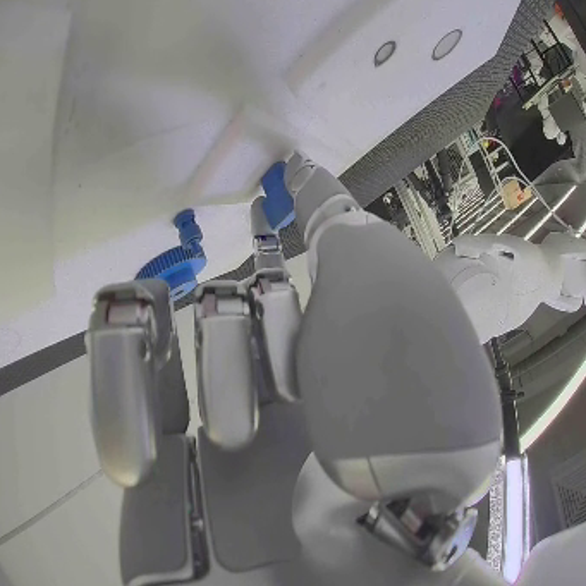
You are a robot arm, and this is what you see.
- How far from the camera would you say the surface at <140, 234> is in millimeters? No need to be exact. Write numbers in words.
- One hundred seventeen millimetres
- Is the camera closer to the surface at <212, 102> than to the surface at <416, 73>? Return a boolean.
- True
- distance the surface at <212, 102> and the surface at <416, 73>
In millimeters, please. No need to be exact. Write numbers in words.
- One hundred twenty-four millimetres
